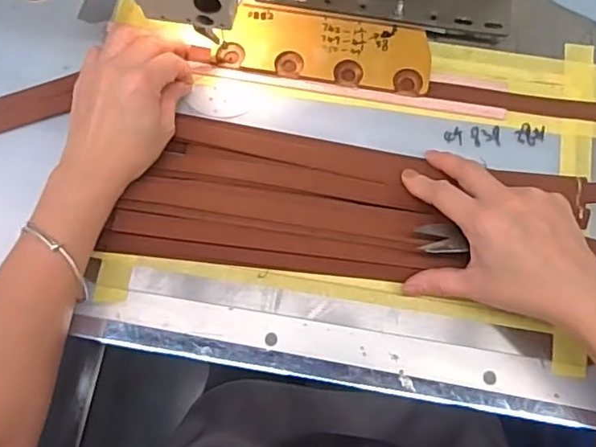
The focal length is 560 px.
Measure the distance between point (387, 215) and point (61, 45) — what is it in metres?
0.32

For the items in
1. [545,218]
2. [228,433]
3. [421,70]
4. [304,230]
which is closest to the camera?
[545,218]

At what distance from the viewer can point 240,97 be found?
1.528ft

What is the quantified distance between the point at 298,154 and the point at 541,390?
0.821 ft

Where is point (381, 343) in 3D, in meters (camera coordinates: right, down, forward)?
(0.061, 0.088, 0.408)

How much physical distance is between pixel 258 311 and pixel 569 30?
1.176ft

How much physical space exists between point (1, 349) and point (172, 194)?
0.505ft

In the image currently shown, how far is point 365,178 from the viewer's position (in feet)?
1.42

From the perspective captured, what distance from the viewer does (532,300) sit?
1.166ft

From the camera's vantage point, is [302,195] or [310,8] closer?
[302,195]

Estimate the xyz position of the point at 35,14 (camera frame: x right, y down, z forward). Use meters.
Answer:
(-0.230, -0.183, 0.491)

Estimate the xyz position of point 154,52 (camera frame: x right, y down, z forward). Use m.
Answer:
(-0.108, -0.129, 0.421)

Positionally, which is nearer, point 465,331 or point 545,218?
point 545,218

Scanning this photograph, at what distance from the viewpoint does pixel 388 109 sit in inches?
18.24

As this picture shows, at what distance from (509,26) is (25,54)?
0.41m

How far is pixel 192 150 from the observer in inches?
17.53

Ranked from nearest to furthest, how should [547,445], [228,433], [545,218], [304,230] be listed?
[545,218], [304,230], [228,433], [547,445]

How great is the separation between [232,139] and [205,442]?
35.8cm

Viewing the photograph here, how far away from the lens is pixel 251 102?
464 mm

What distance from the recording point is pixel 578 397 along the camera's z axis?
39.8 centimetres

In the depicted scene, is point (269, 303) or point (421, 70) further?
point (421, 70)

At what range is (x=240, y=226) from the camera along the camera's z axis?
16.45 inches

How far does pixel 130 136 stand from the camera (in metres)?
0.39
